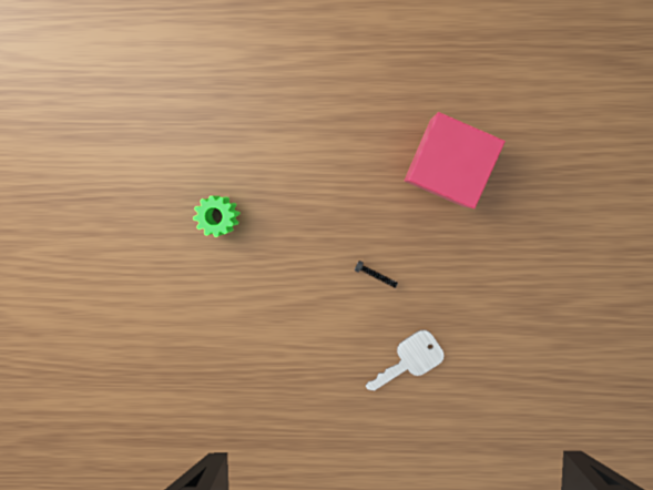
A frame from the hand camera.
pre-approach fingertip alignment for the block: Right 5.2 cm and up 7.0 cm
fingertip distance (the key): 27.4 cm
end effector approach offset of the bolt: 26.4 cm
shift to point the fingers at the gear: Left 9.8 cm and up 3.4 cm
the surface at [58, 447] lateral position vs fingertips: Left 21.1 cm
